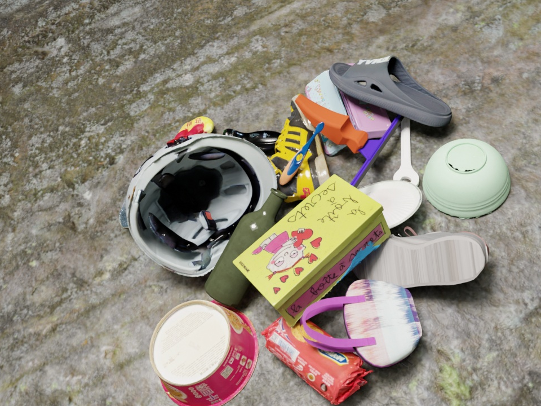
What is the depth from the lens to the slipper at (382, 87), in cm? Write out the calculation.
Edge pixels: (330, 66), (451, 112)
True span parallel to the image plane ≈ 24.9 cm
Span in the image = √((451 − 330)² + (112 − 66)²) = 129 px
Focal length ≈ 520 px
Depth = focal length × true span / span in the image = 520 × 24.9 / 129 = 100.4 cm
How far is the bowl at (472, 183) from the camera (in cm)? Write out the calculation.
Edge pixels: (421, 182), (511, 182)
True span parallel to the image plane ≈ 15.4 cm
Span in the image = 511 − 421 = 90 px
Depth = focal length × true span / span in the image = 520 × 15.4 / 90 = 89.0 cm
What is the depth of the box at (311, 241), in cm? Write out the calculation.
Edge pixels: (262, 294), (368, 195)
True span parallel to the image plane ≈ 22.5 cm
Span in the image = √((368 − 262)² + (294 − 195)²) = 145 px
Depth = focal length × true span / span in the image = 520 × 22.5 / 145 = 80.7 cm
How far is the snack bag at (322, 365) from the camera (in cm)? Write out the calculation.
Edge pixels: (276, 319), (358, 389)
True span parallel to the image plane ≈ 16.5 cm
Span in the image = √((358 − 276)² + (389 − 319)²) = 108 px
Depth = focal length × true span / span in the image = 520 × 16.5 / 108 = 79.4 cm
